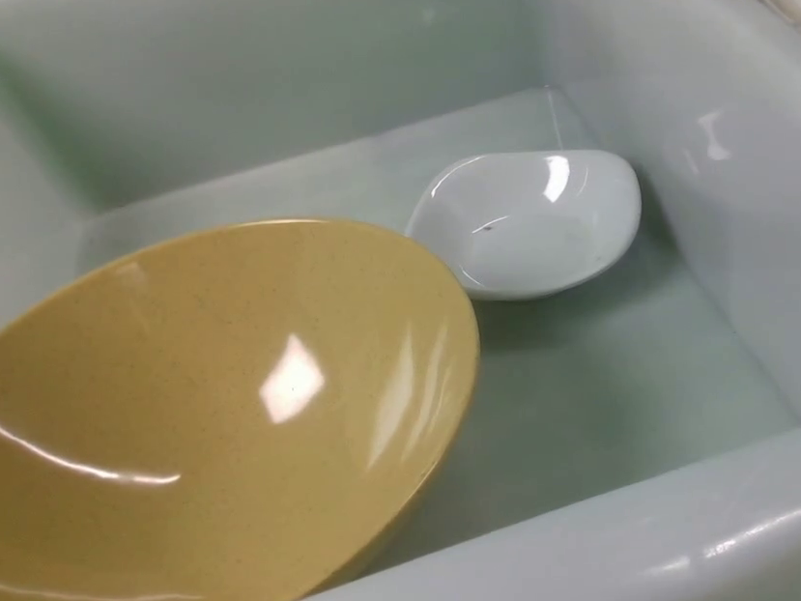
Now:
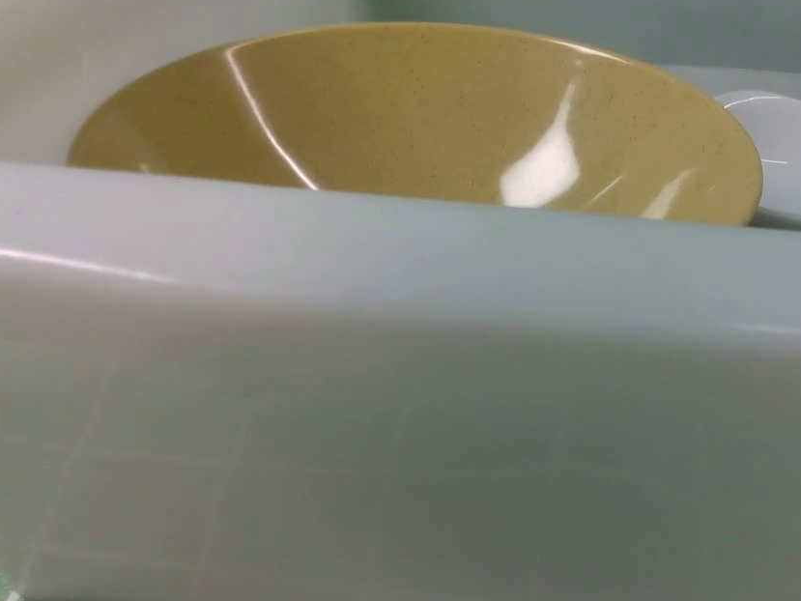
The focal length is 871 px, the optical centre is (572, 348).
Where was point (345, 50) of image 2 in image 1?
[72, 312]
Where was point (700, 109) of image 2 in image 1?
[408, 251]
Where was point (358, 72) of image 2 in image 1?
[94, 325]
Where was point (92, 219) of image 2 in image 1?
out of view
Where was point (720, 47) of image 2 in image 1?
[425, 98]
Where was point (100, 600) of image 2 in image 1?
out of view
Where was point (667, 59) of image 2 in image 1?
[382, 124]
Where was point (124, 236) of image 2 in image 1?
out of view
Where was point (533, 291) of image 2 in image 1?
out of view
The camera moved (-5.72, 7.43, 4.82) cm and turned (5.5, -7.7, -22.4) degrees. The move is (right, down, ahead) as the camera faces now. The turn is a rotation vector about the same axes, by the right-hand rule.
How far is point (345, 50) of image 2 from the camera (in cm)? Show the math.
In image 1: (72, 312)
Lens distortion: small
Corrected for the turn = (72, 312) rotated by (-5.5, 7.7, 22.4) degrees = (250, 240)
Disparity in y = 240 - 50 = 190 px
Pixels from centre = 240 - 348 = -108 px
Depth = (focal length * move down - pixels from centre * move ahead) / disparity = (871 * 7.43 - (-108) * 4.82) / 190 = (6471.53 - (-520.56)) / 190 = 6992.09 / 190 = 36.8 cm
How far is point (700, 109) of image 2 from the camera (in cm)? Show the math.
In image 1: (408, 251)
Lens distortion: small
Corrected for the turn = (408, 251) rotated by (-5.5, 7.7, 22.4) degrees = (557, 302)
Disparity in y = 302 - 109 = 193 px
Pixels from centre = 302 - 348 = -46 px
Depth = (focal length * move down - pixels from centre * move ahead) / disparity = (871 * 7.43 - (-46) * 4.82) / 193 = (6471.53 - (-221.72)) / 193 = 6693.25 / 193 = 34.7 cm
